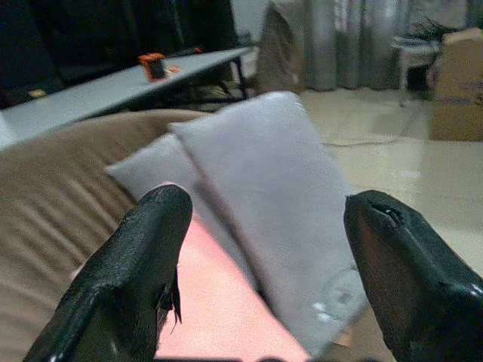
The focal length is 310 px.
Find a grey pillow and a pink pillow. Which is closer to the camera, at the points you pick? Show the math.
Grey pillow: at (277, 186), depth ≈ 44.3 cm
Pink pillow: at (229, 323), depth ≈ 39.7 cm
Depths: 39.7 < 44.3
Answer: pink pillow
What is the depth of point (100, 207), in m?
0.610
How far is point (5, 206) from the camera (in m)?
0.506
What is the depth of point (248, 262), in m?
0.474
